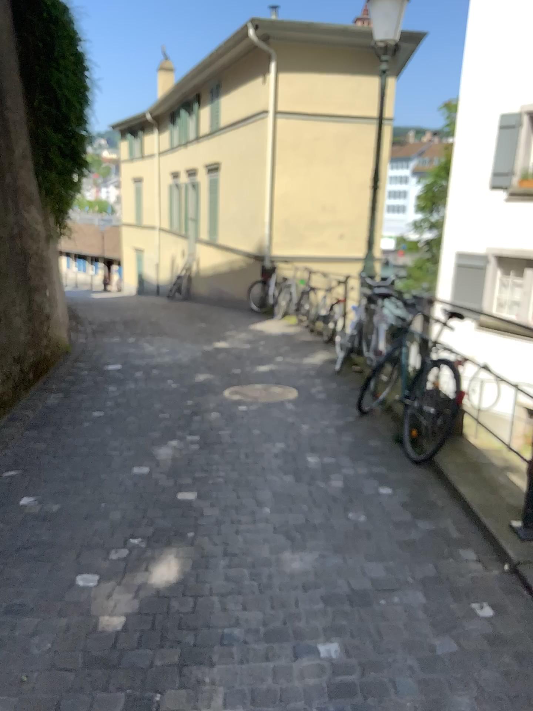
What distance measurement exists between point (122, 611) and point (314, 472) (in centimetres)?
167

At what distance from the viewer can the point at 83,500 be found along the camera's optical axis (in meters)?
3.31

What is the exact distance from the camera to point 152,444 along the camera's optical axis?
4223 mm

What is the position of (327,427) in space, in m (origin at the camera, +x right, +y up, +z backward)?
(0.46, -0.57, -4.64)

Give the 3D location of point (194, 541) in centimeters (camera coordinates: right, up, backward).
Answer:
(-35, -89, -284)

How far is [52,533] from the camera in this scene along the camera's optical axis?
2.93m

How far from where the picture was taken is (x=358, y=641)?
2.12 metres

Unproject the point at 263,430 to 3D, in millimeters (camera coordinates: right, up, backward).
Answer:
(-30, -585, -4555)

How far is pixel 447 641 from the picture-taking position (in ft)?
6.94

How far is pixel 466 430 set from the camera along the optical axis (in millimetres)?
4262

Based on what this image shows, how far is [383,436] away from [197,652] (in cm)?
264

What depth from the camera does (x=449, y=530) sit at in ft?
9.61

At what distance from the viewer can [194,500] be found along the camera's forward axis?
3.31 meters

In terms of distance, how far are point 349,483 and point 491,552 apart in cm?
99

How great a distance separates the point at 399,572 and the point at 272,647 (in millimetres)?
723

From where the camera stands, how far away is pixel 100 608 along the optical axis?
232 cm

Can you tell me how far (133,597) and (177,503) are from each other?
35.2 inches
